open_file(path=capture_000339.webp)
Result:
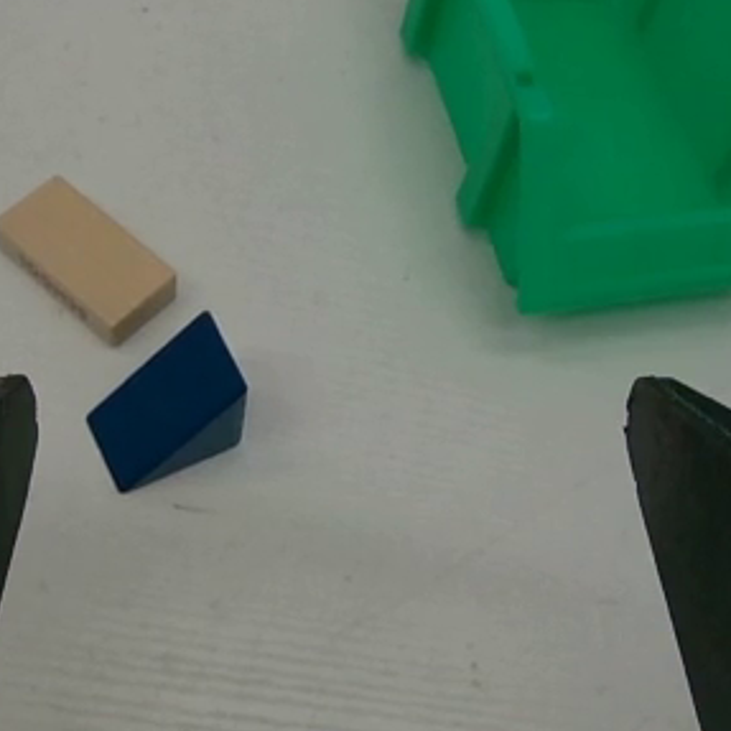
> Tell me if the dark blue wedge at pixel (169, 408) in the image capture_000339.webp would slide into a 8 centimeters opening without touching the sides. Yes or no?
yes
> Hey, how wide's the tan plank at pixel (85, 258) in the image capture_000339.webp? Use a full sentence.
The true width of the tan plank at pixel (85, 258) in the image capture_000339.webp is 3.1 centimeters.
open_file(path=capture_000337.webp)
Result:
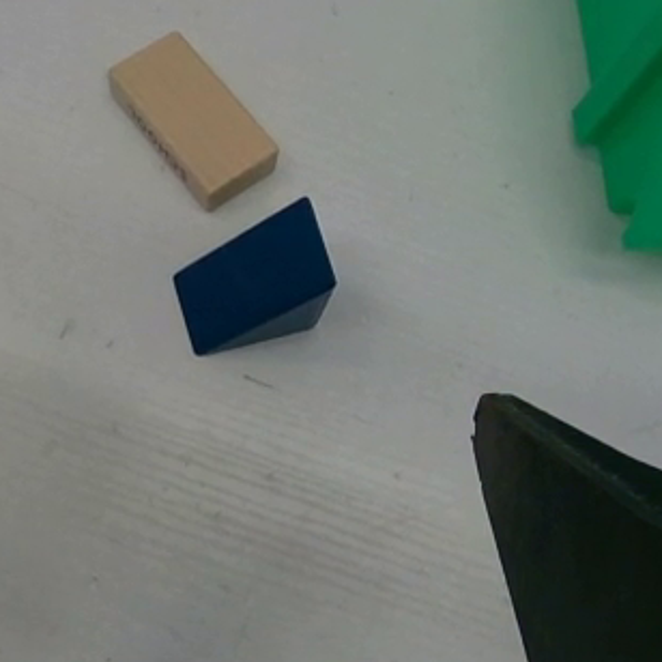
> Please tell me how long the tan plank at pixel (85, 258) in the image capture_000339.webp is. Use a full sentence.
Tip to tip, the tan plank at pixel (85, 258) in the image capture_000339.webp measures about 6.1 centimeters.
